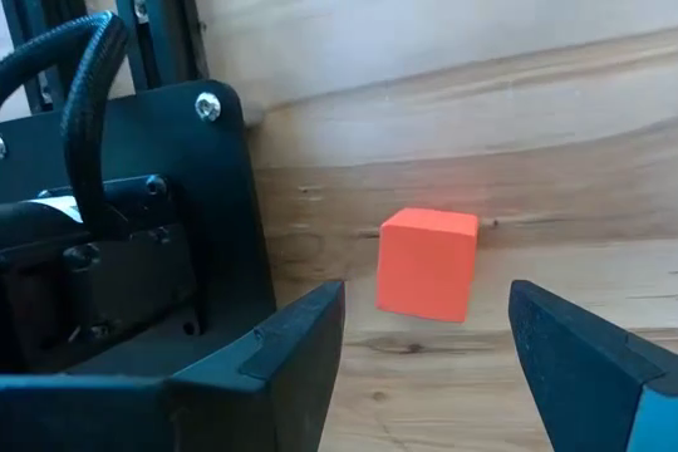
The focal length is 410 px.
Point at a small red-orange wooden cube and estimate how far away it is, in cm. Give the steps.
Pixel: (426, 259)
Edges: (379, 259), (473, 268)
Span in the image = sqrt((473 - 379)^2 + (268 - 259)^2) = 94 px
Real span ≈ 2.9 cm
Depth = focal length * real span / span in the image = 410 * 2.9 / 94 = 12.6 cm
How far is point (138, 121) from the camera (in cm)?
14.6
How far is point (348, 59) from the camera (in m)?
0.149
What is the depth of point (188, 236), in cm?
15.0
